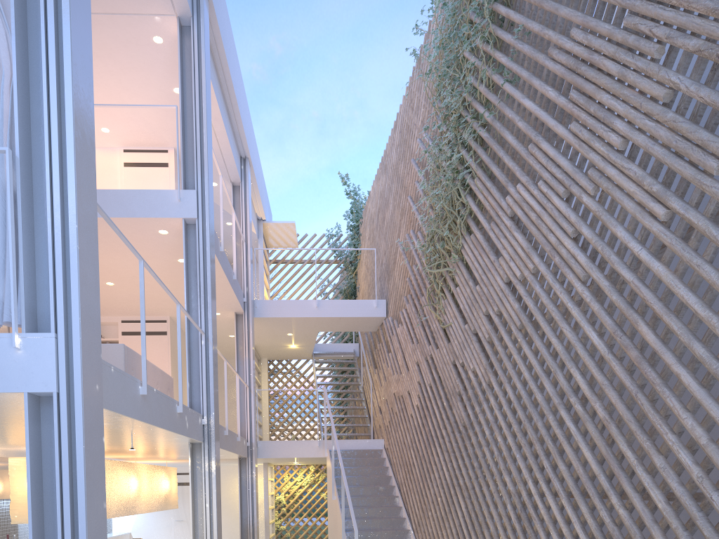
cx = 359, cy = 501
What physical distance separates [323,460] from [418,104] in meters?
3.21

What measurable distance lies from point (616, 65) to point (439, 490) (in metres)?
2.45

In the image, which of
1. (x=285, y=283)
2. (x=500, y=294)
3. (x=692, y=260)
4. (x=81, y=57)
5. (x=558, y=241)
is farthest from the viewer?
(x=285, y=283)

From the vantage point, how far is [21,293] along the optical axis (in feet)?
5.26

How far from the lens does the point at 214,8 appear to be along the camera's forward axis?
3.61 metres

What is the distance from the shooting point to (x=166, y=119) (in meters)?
4.35

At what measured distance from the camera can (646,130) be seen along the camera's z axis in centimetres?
171

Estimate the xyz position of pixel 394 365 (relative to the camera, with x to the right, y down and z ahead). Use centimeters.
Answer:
(31, -120, 509)

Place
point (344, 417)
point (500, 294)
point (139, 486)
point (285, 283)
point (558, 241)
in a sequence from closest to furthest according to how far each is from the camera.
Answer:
1. point (558, 241)
2. point (500, 294)
3. point (139, 486)
4. point (344, 417)
5. point (285, 283)

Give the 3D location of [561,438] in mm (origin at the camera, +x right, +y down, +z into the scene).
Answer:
(780, -242, 2232)

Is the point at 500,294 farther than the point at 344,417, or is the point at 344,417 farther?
the point at 344,417

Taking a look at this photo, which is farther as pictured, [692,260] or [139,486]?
[139,486]

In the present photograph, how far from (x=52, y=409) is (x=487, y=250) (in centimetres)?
221

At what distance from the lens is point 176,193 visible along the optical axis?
3418 mm

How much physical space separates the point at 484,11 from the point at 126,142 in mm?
3053

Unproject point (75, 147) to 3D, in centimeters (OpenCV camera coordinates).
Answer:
(-79, -99, 161)

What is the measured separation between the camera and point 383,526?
181 inches

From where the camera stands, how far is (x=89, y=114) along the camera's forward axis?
5.60ft

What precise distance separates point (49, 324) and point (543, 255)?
1957 mm

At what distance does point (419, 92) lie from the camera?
429 cm

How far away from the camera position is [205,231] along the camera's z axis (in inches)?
136

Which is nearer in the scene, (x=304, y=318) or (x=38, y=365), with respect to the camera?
(x=38, y=365)

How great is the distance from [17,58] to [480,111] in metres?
2.21
